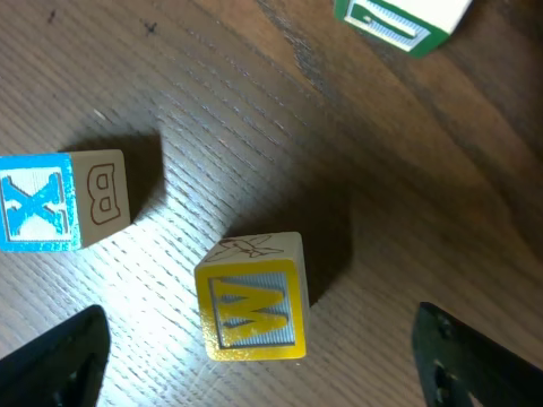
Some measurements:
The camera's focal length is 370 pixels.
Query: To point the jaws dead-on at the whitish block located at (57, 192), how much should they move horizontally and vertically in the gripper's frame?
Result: left: 5.8 centimeters, up: 2.9 centimeters
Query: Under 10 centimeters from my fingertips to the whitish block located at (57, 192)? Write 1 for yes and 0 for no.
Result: 1
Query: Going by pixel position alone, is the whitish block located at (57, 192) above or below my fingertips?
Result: above
